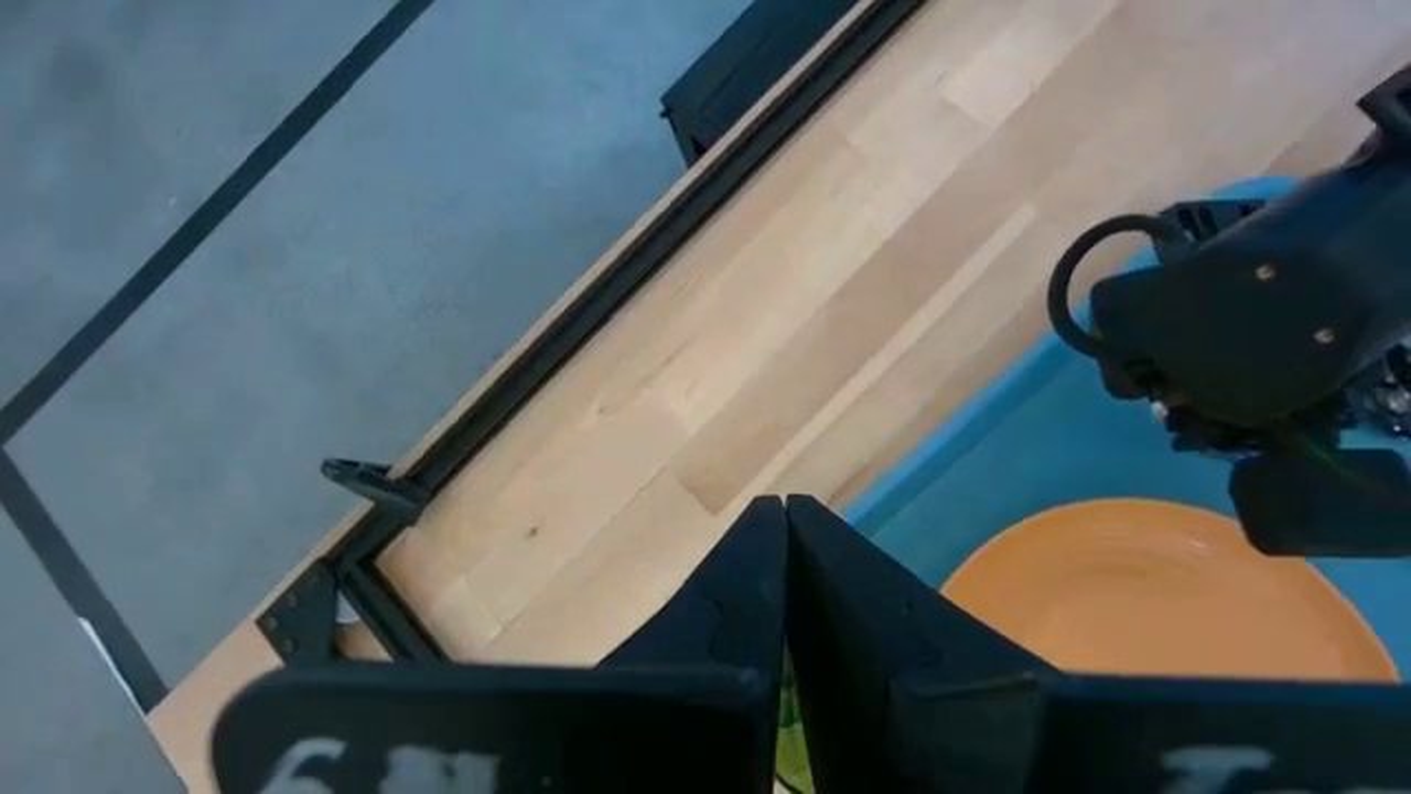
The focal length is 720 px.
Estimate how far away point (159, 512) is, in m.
1.548
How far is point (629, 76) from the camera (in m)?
1.564
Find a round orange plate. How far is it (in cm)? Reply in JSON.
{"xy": [1125, 585], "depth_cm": 39.9}
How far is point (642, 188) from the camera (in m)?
1.498
